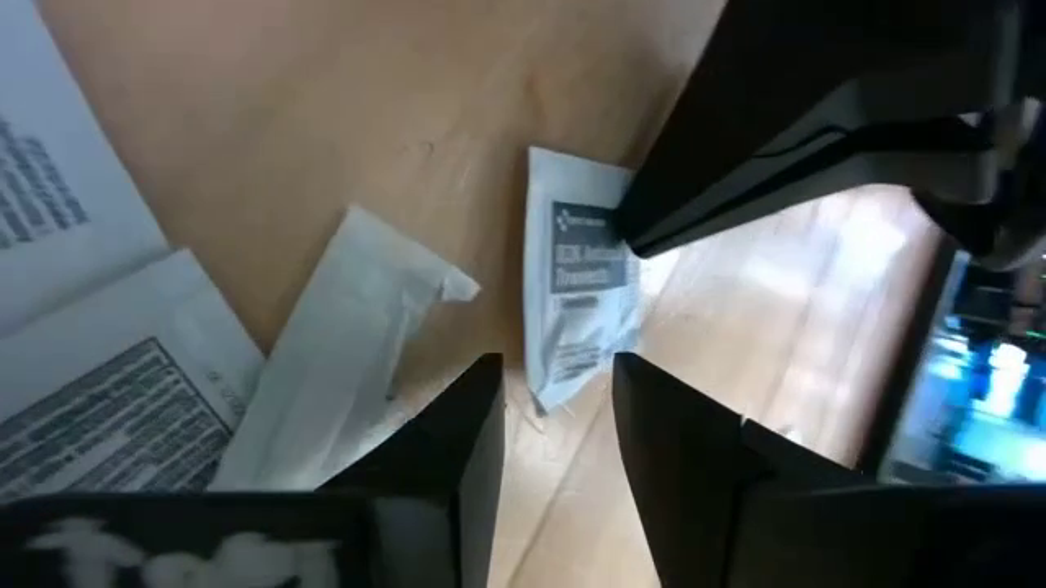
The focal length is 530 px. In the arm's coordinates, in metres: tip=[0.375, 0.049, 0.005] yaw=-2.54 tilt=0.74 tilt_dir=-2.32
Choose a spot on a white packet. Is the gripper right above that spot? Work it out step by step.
White packet: pixel (579, 262)
Going straight down, the gripper lands at: (530, 366)
Error right in the picture ≈ 0.016 m
Error up in the picture ≈ 0.022 m
Picture right, in the arm's axes = (cos(yaw), sin(yaw)) = (cos(-2.54), sin(-2.54)) = (-0.824, -0.566)
Picture up, in the arm's axes = (-sin(yaw), cos(yaw)) = (0.566, -0.824)
Move = error right × picture right + error up × picture up = 0.016 × (-0.824, -0.566) + 0.022 × (0.566, -0.824) = (-0.001, -0.027) m
Goal = tip + move = (0.375, 0.049) + (-0.001, -0.027) = (0.374, 0.022) m
Distance to move = √((-0.001)² + (-0.027)²) = 0.027 m
Lined up (within 0.02 m)? 0.027 ≥ 0.02, so no
